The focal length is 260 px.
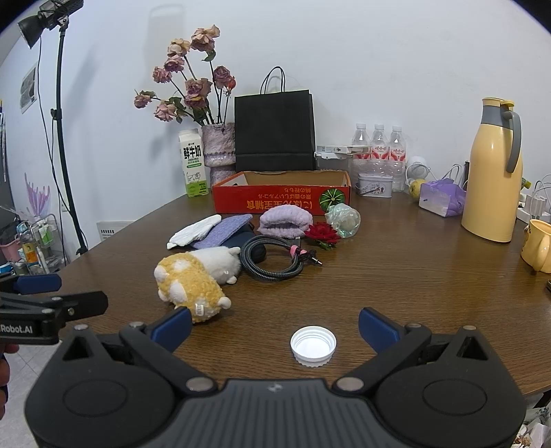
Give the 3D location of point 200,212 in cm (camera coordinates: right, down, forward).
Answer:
(-20.7, -9.8, 66.8)

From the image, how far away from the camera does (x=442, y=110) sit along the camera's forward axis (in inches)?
25.89

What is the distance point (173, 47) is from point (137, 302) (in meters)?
0.751

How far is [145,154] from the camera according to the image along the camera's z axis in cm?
99.7

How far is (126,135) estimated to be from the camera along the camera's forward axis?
97.3cm

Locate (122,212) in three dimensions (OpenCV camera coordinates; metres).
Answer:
(-0.814, -0.188, 1.165)

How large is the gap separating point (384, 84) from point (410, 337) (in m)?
0.899

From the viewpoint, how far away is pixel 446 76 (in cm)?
59.3

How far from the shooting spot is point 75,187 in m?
1.187

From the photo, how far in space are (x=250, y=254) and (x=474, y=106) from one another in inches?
37.12

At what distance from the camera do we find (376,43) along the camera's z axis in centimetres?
61.5

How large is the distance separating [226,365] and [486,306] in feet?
1.086

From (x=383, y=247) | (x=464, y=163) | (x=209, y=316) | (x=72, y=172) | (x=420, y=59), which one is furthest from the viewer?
(x=72, y=172)

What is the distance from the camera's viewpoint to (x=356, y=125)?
0.746m

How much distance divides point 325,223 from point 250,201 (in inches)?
9.23

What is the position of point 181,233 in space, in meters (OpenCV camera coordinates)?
(-0.187, -0.029, 0.479)

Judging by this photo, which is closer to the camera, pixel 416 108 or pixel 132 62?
pixel 416 108

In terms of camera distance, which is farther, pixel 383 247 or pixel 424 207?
pixel 424 207

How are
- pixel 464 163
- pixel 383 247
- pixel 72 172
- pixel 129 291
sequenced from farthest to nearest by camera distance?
pixel 72 172 > pixel 464 163 > pixel 383 247 > pixel 129 291

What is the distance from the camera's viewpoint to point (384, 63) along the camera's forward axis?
645mm

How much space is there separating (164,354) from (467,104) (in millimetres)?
1050

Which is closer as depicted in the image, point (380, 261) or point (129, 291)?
point (129, 291)

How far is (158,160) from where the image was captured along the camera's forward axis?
995 millimetres
